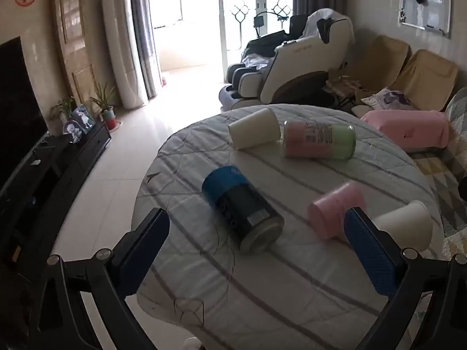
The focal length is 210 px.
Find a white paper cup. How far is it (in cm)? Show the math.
Position in the image: (256, 129)
Edge pixels: (230, 134), (278, 122)
Size in the image = sqrt((278 - 230)**2 + (134 - 122)**2) = 49 px
Real size ~ 9.2 cm
Depth = focal length * real size / size in the image = 210 * 9.2 / 49 = 39.4 cm
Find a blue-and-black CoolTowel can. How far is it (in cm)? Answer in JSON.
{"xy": [255, 223], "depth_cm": 21.4}
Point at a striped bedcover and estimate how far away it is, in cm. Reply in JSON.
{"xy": [302, 300], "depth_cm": 18.6}
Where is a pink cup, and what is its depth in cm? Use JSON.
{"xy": [327, 210], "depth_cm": 23.4}
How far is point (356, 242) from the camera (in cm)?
9.1
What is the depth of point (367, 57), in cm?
179.8
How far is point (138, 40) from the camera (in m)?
2.108
